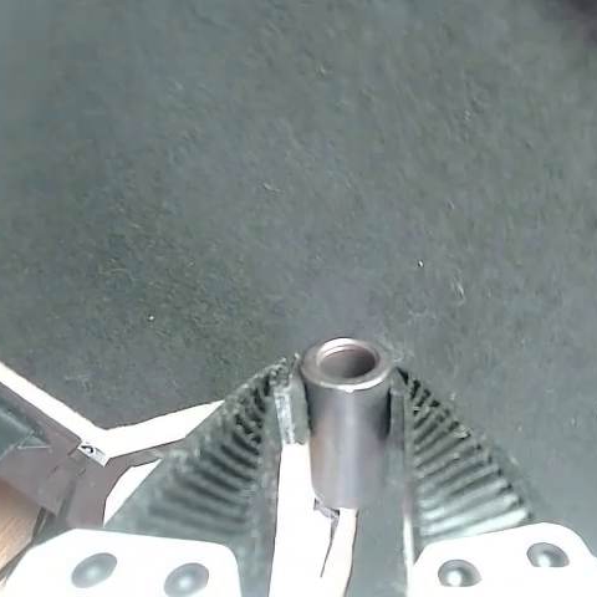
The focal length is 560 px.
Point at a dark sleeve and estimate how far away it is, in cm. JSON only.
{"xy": [347, 429], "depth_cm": 12.2}
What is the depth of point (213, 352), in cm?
25.3
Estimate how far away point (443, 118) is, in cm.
23.2
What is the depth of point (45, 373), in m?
0.250
